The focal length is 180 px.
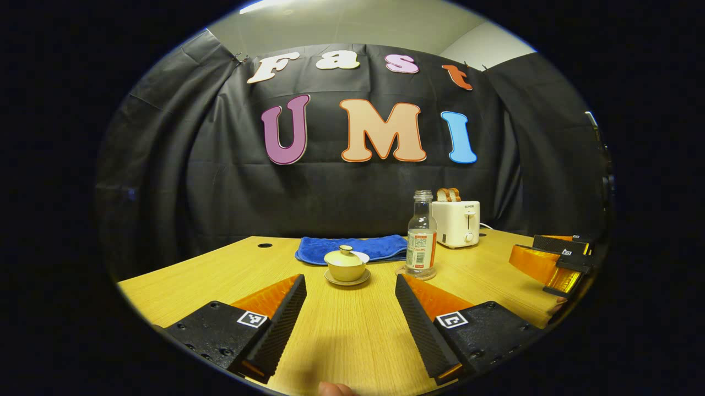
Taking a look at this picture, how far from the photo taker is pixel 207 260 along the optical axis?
33.5cm

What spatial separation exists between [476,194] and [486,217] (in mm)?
146

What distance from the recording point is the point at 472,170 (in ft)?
2.140

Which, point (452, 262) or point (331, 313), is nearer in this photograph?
point (331, 313)

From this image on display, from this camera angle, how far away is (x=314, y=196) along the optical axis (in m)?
0.673

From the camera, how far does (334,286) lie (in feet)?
0.962

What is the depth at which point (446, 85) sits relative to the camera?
631 mm

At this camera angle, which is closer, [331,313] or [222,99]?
[331,313]

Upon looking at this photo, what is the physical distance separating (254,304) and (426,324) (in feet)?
0.339

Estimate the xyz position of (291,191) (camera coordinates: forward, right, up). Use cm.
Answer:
(67.2, -23.6, 4.9)

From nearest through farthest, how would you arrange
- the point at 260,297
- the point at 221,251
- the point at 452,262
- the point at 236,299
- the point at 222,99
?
the point at 260,297, the point at 236,299, the point at 452,262, the point at 221,251, the point at 222,99

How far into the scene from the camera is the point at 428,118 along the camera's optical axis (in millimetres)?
643

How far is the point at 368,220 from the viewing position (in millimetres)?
679

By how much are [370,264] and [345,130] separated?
1.816 feet

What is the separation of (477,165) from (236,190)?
1.106 meters

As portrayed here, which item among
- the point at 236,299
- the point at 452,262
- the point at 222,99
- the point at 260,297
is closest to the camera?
the point at 260,297

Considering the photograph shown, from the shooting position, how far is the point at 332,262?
11.66 inches

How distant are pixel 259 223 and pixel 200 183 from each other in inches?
14.49

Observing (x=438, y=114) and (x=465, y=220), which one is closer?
(x=465, y=220)

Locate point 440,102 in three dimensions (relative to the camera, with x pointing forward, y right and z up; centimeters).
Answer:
(63.7, 43.2, 54.2)

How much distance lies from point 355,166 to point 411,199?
0.263 meters

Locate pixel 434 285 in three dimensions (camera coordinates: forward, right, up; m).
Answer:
(0.270, 0.158, -0.178)

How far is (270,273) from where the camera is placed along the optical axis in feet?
1.096
